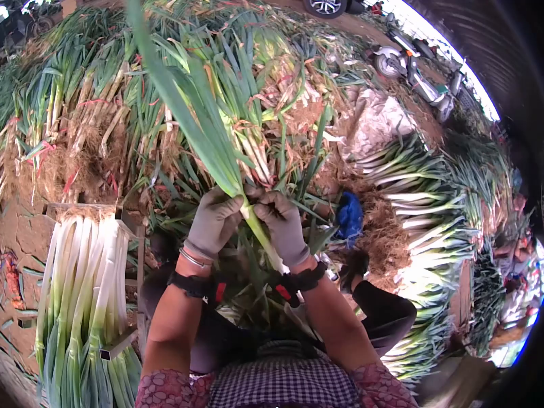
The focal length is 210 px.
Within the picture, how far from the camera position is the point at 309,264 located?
343 millimetres

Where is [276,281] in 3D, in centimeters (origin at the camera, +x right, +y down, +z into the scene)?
(1.2, 14.2, 36.4)

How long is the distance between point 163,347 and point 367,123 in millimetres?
1529

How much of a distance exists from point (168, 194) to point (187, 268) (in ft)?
1.617

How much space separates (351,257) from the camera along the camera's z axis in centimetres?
88.0

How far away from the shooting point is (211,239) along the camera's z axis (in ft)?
1.031

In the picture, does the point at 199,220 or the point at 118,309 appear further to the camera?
the point at 118,309

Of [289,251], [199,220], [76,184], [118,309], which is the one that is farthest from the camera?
[76,184]

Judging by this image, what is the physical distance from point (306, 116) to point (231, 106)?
309 millimetres

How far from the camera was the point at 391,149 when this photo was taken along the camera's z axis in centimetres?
121.7

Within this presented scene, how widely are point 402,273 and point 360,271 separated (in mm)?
202

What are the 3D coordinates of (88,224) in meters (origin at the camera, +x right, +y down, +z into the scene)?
(-0.498, 0.065, 0.406)

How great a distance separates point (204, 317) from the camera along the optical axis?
1.289ft

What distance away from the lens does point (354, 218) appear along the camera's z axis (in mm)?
898

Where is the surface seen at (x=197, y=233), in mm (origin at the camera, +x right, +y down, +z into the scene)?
(-114, 47, 307)

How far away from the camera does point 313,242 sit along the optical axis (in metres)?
0.714

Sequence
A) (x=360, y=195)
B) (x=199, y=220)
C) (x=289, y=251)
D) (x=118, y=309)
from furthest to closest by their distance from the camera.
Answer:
1. (x=360, y=195)
2. (x=118, y=309)
3. (x=289, y=251)
4. (x=199, y=220)

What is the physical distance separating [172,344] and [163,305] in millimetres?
67

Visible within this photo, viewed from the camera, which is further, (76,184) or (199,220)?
(76,184)

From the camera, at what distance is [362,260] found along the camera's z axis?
864 millimetres

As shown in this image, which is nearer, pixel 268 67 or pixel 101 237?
pixel 101 237

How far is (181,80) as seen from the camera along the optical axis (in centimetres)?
27.8

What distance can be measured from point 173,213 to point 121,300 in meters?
0.382
